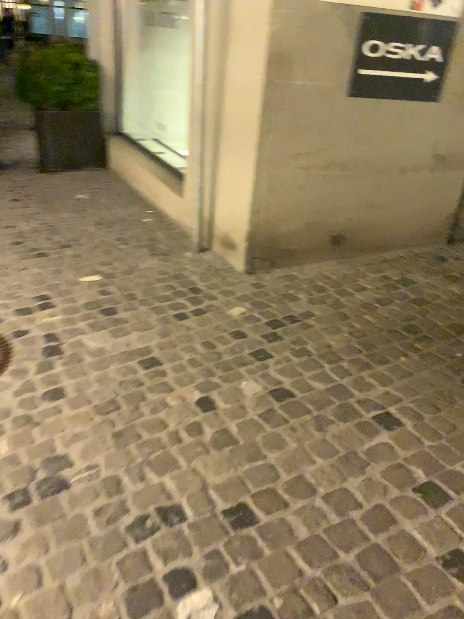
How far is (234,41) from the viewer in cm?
277

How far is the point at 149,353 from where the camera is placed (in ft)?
7.38

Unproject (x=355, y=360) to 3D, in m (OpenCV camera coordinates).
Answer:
(0.54, 0.25, 2.23)

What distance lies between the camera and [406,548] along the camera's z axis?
1381 millimetres

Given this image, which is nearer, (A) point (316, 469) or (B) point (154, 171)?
(A) point (316, 469)

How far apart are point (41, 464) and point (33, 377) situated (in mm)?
536

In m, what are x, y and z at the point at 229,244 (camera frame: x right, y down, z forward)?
(-0.01, -0.36, 3.18)

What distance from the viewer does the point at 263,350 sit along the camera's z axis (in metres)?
2.28

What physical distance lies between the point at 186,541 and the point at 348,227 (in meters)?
2.27

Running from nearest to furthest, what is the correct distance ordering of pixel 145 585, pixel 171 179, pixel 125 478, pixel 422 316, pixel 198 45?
1. pixel 145 585
2. pixel 125 478
3. pixel 422 316
4. pixel 198 45
5. pixel 171 179

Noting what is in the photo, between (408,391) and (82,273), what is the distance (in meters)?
1.98

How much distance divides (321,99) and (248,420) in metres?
1.81

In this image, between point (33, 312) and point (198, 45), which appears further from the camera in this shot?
point (198, 45)

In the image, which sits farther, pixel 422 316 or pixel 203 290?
pixel 203 290

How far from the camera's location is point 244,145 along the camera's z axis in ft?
9.41

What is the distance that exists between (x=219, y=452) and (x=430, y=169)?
7.58 ft

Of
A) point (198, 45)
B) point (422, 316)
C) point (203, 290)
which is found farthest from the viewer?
point (198, 45)

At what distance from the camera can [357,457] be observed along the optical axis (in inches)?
66.9

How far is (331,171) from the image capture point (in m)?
2.96

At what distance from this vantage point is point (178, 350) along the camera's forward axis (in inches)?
89.4

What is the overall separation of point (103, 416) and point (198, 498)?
20.5 inches

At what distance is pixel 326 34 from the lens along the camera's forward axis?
8.50 feet

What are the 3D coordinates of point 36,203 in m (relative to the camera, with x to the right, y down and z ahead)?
(-1.68, -0.86, 4.41)
